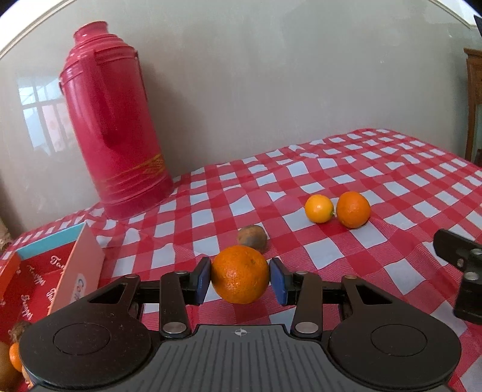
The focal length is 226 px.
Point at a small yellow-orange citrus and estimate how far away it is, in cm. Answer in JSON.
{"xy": [319, 208], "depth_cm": 22.9}
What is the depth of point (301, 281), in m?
0.10
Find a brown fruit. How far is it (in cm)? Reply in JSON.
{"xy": [252, 237], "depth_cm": 20.9}
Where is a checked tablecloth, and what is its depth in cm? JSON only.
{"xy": [346, 180], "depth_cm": 30.6}
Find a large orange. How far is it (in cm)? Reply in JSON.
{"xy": [240, 274], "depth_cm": 12.9}
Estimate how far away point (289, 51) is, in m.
0.40
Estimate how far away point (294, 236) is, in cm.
23.2
